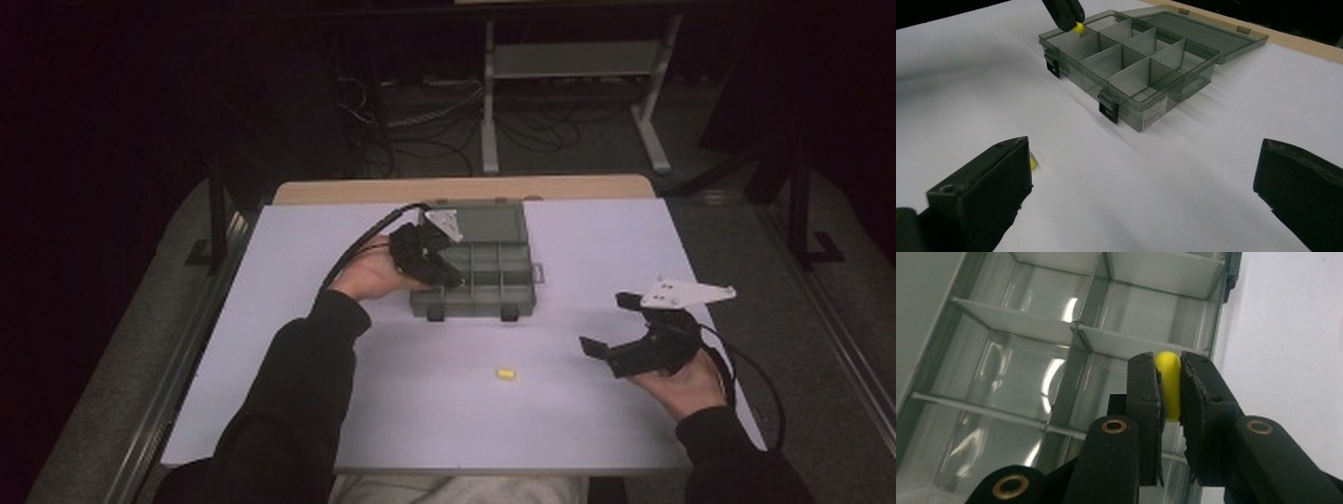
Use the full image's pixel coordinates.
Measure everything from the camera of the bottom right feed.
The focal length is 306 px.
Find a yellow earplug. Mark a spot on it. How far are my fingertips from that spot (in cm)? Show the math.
Where the fingertips would meet: pixel (1166, 379), depth ~ 11.4 cm
Yellow earplug: pixel (1166, 375), depth ~ 9.3 cm
Ahead = object depth - fingertip depth = 9.3 - 11.4 = -2.1 cm
Right of the fingertips ~ -0.2 cm
Down from the fingertips ~ -0.3 cm
Total distance = sqrt(ahead**2 + right**2 + down**2) = sqrt((-2.1)**2 + (-0.2)**2 + (-0.3)**2) = 2.1 cm
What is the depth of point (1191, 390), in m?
0.083
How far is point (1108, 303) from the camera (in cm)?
19.2
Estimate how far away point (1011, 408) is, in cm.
17.5
